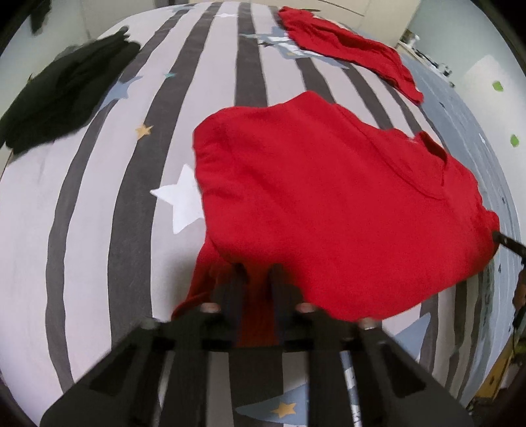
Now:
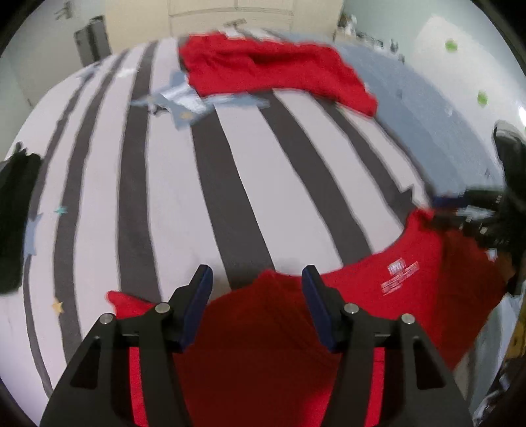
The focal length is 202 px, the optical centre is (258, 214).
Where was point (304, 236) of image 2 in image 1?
hidden
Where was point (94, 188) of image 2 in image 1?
[211, 69]
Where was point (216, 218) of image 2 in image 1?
hidden
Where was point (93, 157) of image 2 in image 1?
[208, 54]
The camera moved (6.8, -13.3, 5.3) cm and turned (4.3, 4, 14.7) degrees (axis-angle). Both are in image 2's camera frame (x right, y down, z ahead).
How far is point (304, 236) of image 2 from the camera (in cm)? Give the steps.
Match in image 1: hidden, so can't triangulate
Depth ≈ 18.4 cm
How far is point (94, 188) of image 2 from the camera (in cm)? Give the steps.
Match in image 1: (211, 69)
Lens distortion: too large to triangulate
Depth ≈ 18.3 cm
